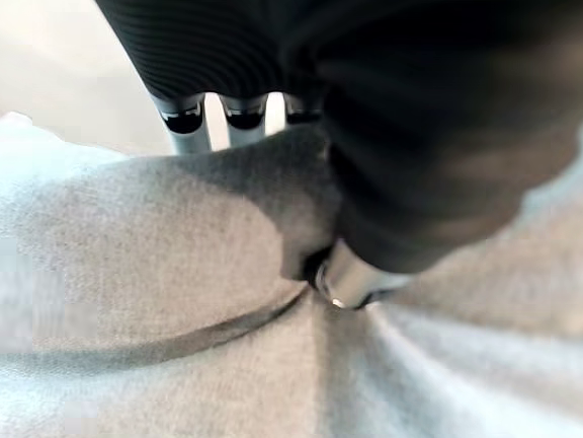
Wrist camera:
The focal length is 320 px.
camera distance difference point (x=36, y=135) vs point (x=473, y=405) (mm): 33
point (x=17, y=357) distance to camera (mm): 96
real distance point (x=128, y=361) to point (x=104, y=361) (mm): 7
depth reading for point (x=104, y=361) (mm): 91
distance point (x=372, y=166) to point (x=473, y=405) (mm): 83
